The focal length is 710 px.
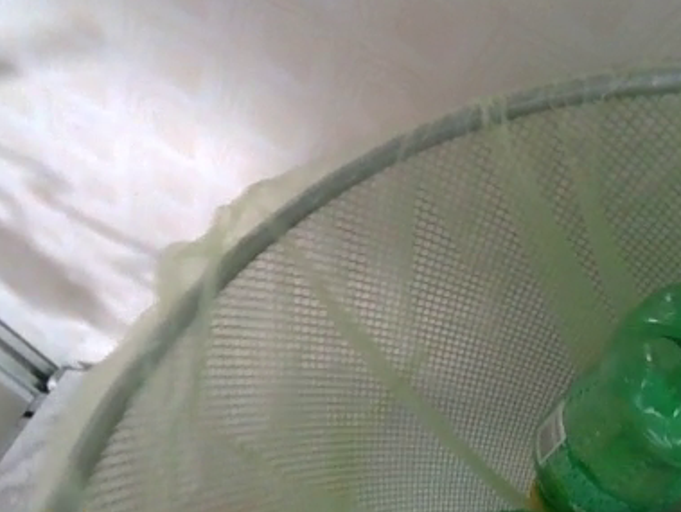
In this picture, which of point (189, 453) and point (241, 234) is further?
point (241, 234)

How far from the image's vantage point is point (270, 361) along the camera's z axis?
23.8 cm

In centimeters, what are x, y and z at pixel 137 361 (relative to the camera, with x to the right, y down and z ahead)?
(-5.9, 3.1, 21.3)

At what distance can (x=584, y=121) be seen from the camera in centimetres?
21.9

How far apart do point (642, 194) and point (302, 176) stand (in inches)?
4.49

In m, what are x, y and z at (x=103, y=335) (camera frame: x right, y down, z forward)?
(-0.208, 0.071, 0.653)

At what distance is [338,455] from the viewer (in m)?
0.270

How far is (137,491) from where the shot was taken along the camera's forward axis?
0.198m

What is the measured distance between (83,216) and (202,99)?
18.4 cm

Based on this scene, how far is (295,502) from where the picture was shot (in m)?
0.258

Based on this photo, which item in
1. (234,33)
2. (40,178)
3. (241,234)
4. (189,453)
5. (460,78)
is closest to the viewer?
(189,453)

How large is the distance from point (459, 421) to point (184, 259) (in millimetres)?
138

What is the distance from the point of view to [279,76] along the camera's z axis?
0.308 metres

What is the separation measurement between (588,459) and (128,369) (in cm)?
16.3

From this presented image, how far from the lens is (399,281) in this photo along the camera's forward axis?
25.5 cm

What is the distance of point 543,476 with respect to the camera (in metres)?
0.279

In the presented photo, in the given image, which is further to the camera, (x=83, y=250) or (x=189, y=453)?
(x=83, y=250)

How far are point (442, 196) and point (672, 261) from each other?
0.084 metres

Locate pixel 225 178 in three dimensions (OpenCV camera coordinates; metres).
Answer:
(-0.060, -0.040, 0.385)

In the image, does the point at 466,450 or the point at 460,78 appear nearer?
the point at 460,78

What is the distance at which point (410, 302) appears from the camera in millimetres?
260

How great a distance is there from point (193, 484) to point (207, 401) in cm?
2.5

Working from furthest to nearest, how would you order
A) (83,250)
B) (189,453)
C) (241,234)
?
(83,250) > (241,234) > (189,453)
